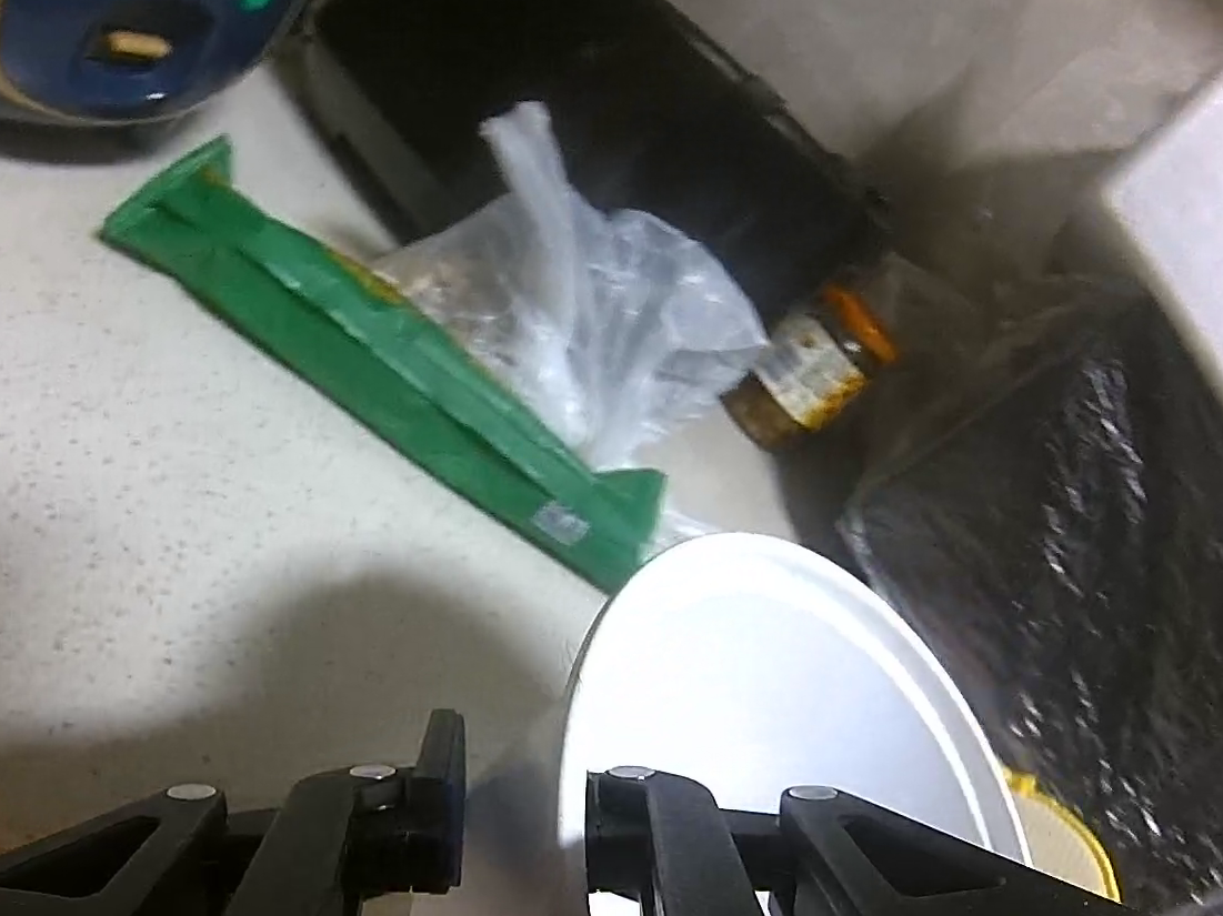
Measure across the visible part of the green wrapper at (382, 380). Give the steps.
Physical span ≈ 4.4 cm
Edge pixels: (355, 419), (428, 316)
Apparent span = √((428 - 355)² + (419 - 316)²) = 126 px
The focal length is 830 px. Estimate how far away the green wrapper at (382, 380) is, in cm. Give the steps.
Distance = focal length × physical span / apparent span = 830 × 4.4 / 126 = 29.0 cm
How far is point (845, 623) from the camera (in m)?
0.180
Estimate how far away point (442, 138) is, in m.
0.341
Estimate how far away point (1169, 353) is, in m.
0.323
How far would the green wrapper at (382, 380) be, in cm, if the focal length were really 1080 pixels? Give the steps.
Distance = focal length × physical span / apparent span = 1080 × 4.4 / 126 = 37.7 cm
